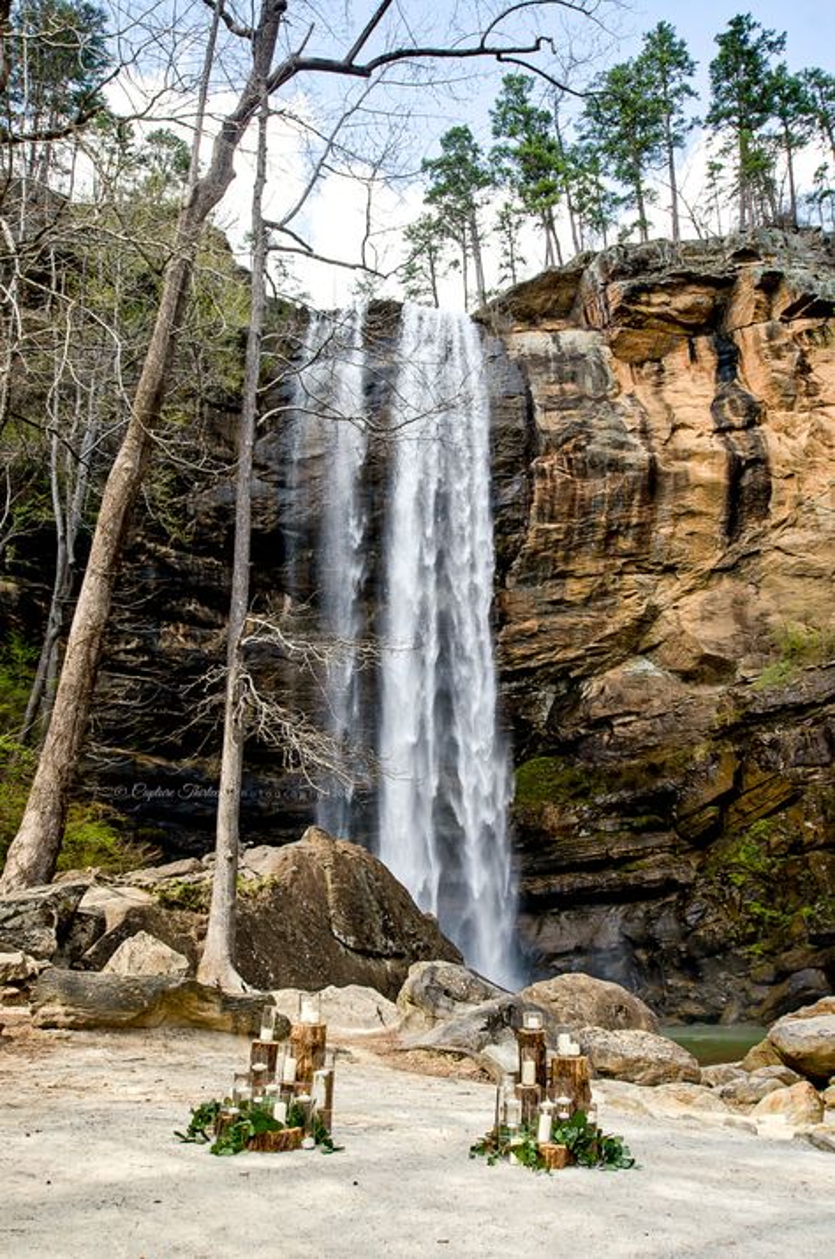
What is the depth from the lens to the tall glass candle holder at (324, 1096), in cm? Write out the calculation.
Edges: (329, 1067), (326, 1133)
Actual size across the line of sight ≈ 26.4 cm
Apparent size = √((329 - 326)² + (1133 - 1067)²) = 66 px
Focal length ≈ 980 px
Distance from the camera = focal length × actual size / apparent size = 980 × 26.4 / 66 = 392.0 cm
